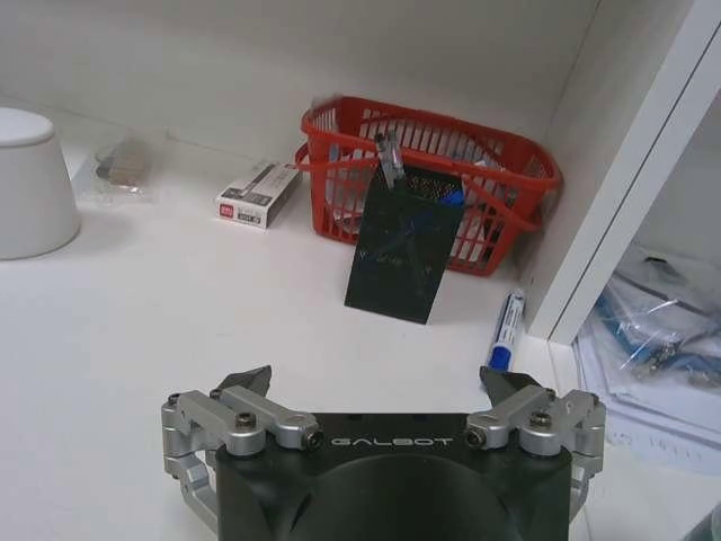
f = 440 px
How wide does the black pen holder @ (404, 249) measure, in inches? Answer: 2.8
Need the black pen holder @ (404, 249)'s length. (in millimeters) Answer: 128
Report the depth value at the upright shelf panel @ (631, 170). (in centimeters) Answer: 30.0
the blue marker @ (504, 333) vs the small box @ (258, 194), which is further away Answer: small box
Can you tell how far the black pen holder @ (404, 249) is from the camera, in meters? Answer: 0.335
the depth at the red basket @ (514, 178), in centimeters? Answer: 37.4
